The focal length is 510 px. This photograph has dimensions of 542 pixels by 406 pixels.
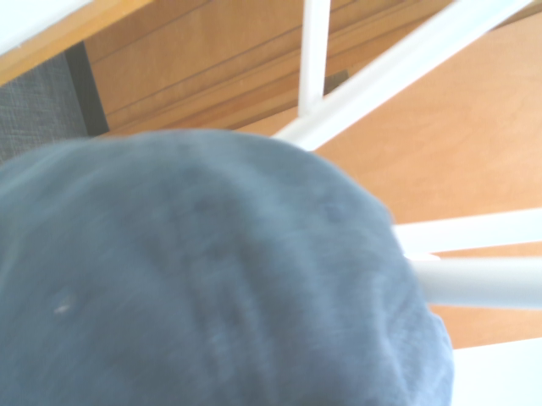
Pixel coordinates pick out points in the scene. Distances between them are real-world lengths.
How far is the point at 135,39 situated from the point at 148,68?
8.3 centimetres

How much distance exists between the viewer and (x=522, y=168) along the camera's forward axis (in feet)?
4.141

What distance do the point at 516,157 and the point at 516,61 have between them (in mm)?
229

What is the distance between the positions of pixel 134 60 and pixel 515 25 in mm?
961

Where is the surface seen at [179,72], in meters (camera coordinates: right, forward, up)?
(-0.253, 1.400, 0.343)

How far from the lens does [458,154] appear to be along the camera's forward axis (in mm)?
1279

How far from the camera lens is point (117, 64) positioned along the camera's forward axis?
143.8 cm

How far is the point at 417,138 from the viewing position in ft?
4.208

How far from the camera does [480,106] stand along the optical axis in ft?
4.043

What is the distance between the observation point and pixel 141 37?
1.407 meters

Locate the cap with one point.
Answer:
[203,280]

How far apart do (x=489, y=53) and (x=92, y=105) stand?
101.3cm

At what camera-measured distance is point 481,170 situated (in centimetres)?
128.3

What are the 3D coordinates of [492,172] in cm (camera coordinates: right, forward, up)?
(54.4, 127.9, 6.5)

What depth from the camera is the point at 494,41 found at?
118.3cm
